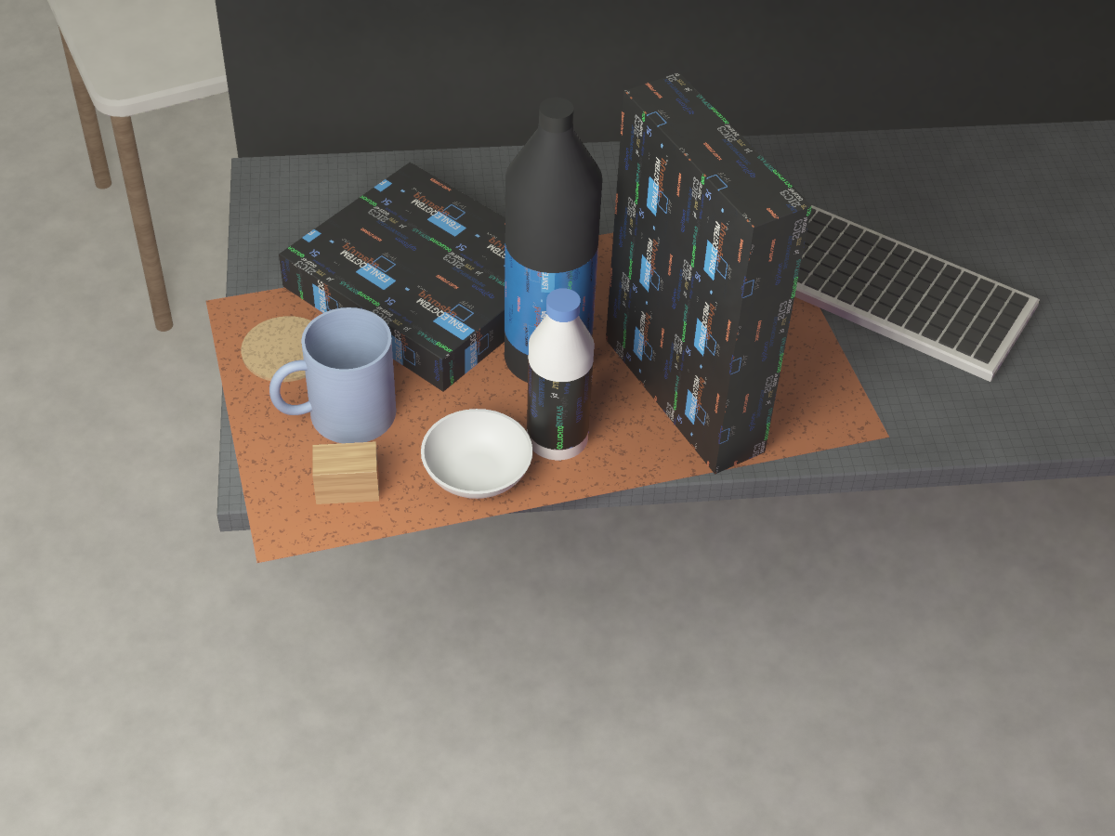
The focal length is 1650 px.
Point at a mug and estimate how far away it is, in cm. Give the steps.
Location: (342, 392)
Edge pixels: (316, 428), (380, 317)
Size in the image = √((380 - 316)² + (428 - 317)²) = 128 px
True size ≈ 12.4 cm
Distance = focal length × true size / size in the image = 1650 × 12.4 / 128 = 159.8 cm
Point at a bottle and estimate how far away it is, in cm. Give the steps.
Location: (559, 379)
Edge pixels: (528, 372), (591, 375)
Size in the image = √((591 - 528)² + (375 - 372)²) = 63 px
True size ≈ 5.8 cm
Distance = focal length × true size / size in the image = 1650 × 5.8 / 63 = 151.9 cm
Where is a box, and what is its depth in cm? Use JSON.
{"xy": [412, 271], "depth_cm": 167.9}
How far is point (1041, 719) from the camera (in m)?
2.23
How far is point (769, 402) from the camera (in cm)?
153.7
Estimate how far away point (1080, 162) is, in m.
1.90
